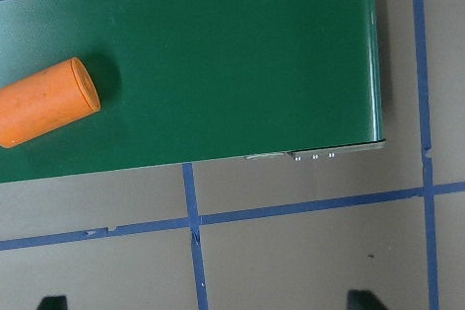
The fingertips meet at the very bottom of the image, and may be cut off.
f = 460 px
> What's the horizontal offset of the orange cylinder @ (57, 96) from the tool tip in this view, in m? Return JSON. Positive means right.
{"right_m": -0.100}
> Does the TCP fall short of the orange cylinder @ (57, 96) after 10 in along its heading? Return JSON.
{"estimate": false}
